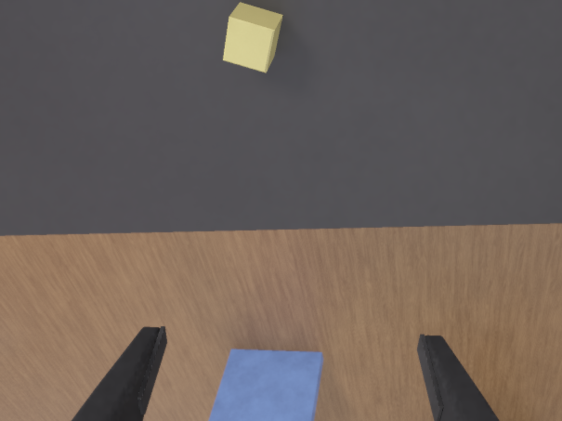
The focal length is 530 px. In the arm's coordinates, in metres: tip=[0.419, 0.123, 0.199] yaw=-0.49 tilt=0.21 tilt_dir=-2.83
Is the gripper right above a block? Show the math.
Block: pixel (252, 37)
Where the gripper would land: (349, 75)
Error right in the picture ≈ -0.049 m
Error up in the picture ≈ 0.026 m
Picture right, in the arm's axes = (cos(yaw), sin(yaw)) = (cos(-0.49), sin(-0.49)) = (0.882, -0.471)
Picture up, in the arm's axes = (-sin(yaw), cos(yaw)) = (0.471, 0.882)
Move = error right × picture right + error up × picture up = -0.049 × (0.882, -0.471) + 0.026 × (0.471, 0.882) = (-0.031, 0.046) m
New position = tip + move = (0.419, 0.123) + (-0.031, 0.046) = (0.388, 0.169) m
Distance to move = √((-0.031)² + 0.046²) = 0.055 m
Lined up (within 0.02 m)? 0.055 ≥ 0.02, so no
